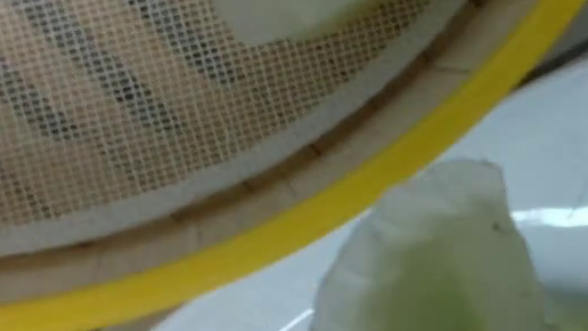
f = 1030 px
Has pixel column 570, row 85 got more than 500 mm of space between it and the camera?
no
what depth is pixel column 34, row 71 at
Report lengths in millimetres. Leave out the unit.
189
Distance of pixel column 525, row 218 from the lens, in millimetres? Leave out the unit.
221
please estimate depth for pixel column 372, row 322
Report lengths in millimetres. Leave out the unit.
112
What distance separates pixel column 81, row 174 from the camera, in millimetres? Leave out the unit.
190
